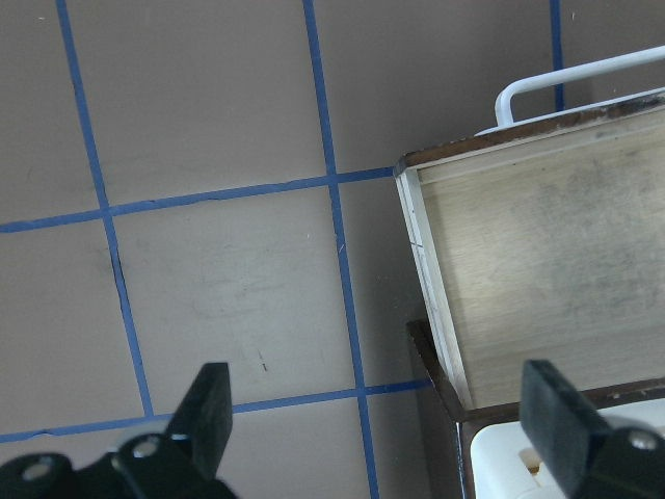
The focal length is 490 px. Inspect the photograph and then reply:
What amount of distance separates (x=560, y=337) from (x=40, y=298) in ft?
1.709

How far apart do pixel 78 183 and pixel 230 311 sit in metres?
0.205

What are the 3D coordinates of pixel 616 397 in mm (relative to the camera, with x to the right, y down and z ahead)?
(180, 98, 316)

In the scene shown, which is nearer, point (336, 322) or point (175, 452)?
point (175, 452)

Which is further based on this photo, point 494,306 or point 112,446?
point 112,446

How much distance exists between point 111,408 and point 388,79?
46.7 centimetres

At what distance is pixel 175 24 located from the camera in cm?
47.9

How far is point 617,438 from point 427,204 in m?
0.310

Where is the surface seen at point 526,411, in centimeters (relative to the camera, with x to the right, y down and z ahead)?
(5.3, 4.7, 13.9)

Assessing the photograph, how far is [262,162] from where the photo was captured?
1.646 ft

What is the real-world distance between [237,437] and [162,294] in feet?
0.599

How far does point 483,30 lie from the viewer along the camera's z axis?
48.3 centimetres

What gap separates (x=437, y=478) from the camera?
522mm

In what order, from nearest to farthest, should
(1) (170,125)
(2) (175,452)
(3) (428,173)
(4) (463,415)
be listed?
(2) (175,452), (4) (463,415), (3) (428,173), (1) (170,125)

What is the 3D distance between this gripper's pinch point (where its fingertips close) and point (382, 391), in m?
0.405

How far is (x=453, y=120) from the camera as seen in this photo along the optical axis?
49.7 centimetres

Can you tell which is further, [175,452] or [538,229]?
[538,229]

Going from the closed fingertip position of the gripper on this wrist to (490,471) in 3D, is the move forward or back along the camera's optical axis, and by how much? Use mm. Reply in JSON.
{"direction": "forward", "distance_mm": 129}

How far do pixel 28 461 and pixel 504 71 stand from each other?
50.7 centimetres

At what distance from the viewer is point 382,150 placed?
1.644ft

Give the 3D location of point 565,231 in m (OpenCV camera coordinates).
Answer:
(0.184, -0.014, 0.397)

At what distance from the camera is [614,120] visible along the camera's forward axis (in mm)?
340

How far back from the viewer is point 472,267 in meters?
0.400

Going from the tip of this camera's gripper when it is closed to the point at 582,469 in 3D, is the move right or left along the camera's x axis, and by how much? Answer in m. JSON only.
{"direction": "right", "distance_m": 0.029}

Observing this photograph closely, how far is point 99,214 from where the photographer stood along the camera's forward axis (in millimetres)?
508

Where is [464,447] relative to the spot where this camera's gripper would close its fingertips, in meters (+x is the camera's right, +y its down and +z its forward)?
(0.071, 0.094, 0.164)

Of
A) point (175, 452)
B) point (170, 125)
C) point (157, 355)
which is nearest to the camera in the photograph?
point (175, 452)
